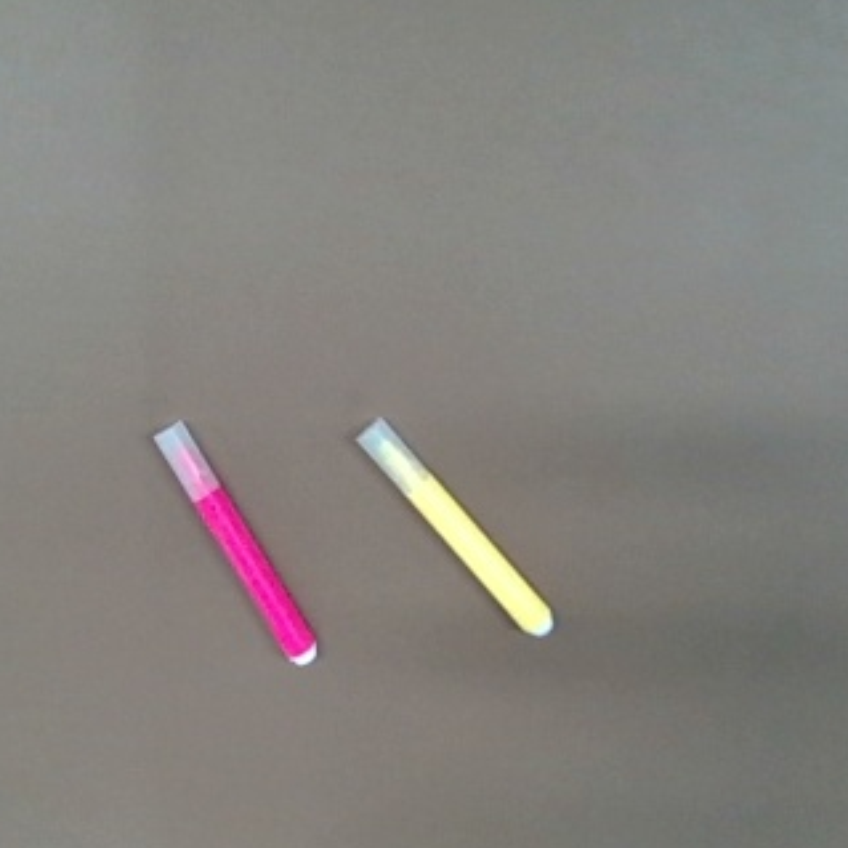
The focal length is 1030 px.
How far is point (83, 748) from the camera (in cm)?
53.3
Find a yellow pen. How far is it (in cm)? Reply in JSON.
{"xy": [376, 439], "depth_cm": 47.1}
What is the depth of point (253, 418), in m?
0.476
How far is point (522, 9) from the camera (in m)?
0.419
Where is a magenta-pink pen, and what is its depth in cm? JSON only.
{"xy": [216, 511], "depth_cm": 48.1}
